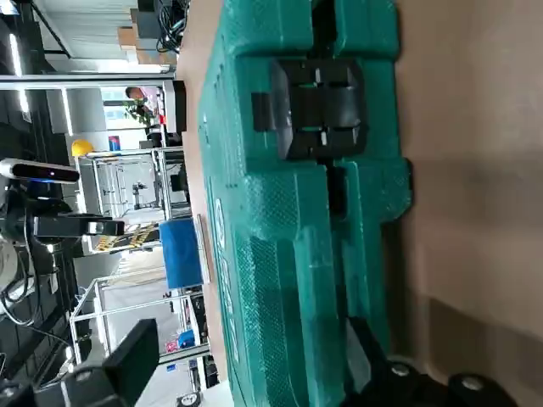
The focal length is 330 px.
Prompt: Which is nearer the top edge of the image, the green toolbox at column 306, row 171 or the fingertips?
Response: The green toolbox at column 306, row 171.

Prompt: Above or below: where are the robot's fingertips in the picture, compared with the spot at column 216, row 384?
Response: Above.

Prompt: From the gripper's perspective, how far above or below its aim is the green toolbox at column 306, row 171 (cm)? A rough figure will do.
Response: Up: 7cm.

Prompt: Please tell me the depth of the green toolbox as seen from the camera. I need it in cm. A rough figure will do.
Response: ~15cm.

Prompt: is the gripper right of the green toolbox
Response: No.

